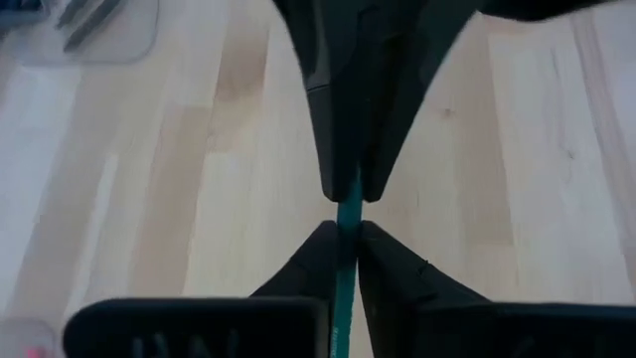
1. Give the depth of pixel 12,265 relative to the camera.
275 mm
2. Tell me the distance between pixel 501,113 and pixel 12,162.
476 mm
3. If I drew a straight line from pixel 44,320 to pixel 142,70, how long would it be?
246 mm
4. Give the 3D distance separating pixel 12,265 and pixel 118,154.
125 mm
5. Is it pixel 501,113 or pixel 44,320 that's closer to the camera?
pixel 44,320
